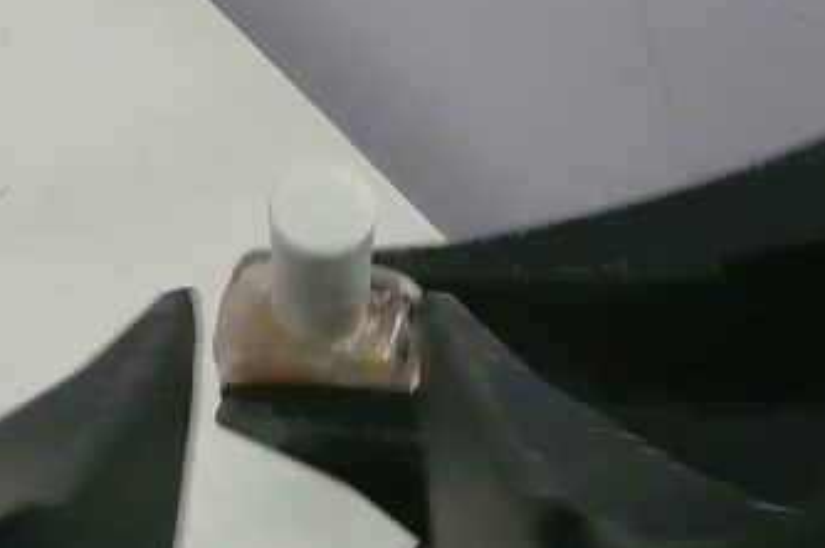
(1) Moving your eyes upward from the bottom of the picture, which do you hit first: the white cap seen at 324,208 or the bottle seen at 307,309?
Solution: The bottle.
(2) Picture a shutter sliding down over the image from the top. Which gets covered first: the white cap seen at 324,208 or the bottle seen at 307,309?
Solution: The white cap.
